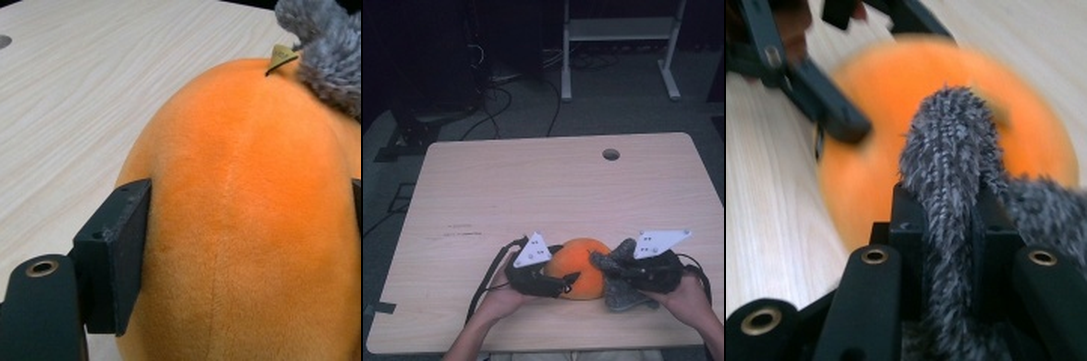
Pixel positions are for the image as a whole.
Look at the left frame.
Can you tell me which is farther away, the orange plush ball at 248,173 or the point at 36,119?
the point at 36,119
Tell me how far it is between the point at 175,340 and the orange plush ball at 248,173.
roughly 4.3 centimeters
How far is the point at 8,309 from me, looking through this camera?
roughly 5.8 centimeters
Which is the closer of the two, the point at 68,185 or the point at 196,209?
the point at 196,209
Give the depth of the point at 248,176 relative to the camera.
roughly 7.8 centimeters
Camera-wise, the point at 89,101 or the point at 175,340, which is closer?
the point at 175,340
